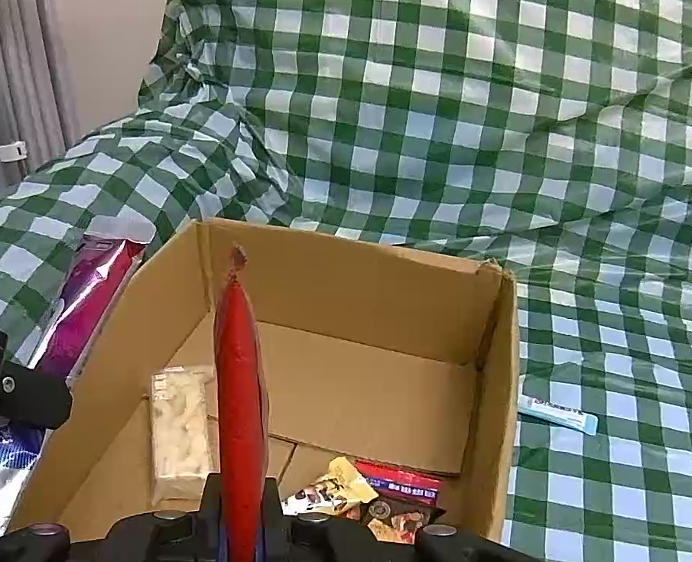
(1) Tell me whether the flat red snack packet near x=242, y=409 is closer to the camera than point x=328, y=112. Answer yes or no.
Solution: Yes
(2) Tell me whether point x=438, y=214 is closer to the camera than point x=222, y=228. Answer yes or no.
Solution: No
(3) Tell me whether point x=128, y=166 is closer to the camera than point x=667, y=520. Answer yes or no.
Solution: No
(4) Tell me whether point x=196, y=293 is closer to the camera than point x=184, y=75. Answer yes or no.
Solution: Yes
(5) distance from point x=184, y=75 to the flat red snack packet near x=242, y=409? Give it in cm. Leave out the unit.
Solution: 77.1
